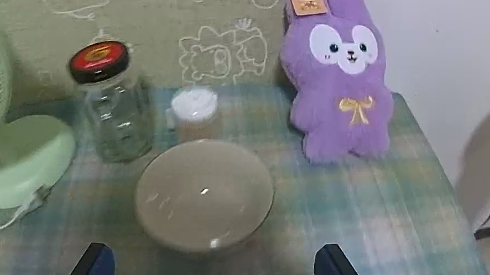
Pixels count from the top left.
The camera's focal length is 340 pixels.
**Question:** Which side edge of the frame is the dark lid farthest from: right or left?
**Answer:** Right

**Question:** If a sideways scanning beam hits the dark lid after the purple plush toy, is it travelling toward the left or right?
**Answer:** Left

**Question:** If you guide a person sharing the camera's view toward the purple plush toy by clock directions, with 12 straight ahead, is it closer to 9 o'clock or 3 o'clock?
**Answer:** 3 o'clock

